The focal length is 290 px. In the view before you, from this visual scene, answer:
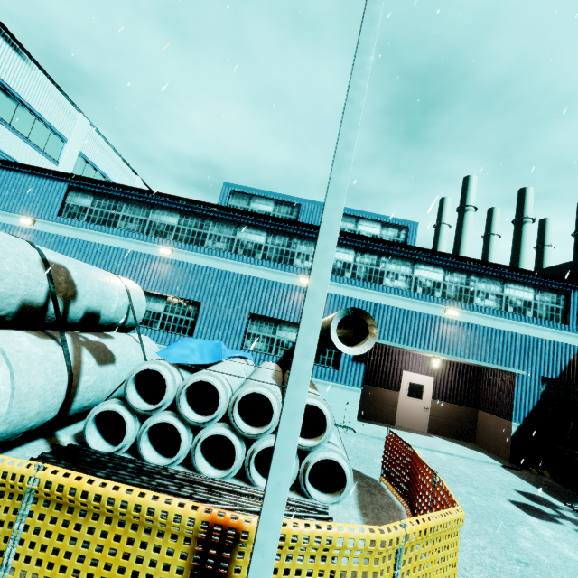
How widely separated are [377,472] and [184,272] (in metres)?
9.72

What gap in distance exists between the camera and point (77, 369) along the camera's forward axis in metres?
5.86

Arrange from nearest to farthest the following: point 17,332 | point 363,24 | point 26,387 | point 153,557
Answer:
point 153,557 < point 363,24 < point 26,387 < point 17,332

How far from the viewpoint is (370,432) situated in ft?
36.5

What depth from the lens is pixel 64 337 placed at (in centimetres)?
577

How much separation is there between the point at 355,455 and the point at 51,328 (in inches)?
337

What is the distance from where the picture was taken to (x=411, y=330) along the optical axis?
11.8 meters

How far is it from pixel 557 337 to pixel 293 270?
1122 centimetres

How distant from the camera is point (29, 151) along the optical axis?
1742 cm

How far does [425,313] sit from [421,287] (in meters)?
1.13

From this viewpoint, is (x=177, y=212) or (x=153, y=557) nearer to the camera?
(x=153, y=557)

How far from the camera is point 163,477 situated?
488 centimetres

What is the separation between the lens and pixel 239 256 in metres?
12.2

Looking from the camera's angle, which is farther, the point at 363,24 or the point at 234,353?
the point at 234,353

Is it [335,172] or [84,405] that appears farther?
[84,405]

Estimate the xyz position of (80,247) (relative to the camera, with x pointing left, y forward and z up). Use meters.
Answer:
(8.75, 12.14, 1.76)

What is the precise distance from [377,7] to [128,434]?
7.52 metres

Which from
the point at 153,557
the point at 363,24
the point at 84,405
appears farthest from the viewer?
the point at 84,405

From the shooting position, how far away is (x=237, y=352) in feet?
33.1

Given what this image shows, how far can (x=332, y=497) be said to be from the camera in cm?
560

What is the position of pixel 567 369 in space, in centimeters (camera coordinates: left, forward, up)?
(-1124, 1166, -326)

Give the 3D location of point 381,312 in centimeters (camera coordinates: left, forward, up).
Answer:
(-382, 1191, -95)

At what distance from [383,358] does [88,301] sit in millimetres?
11746
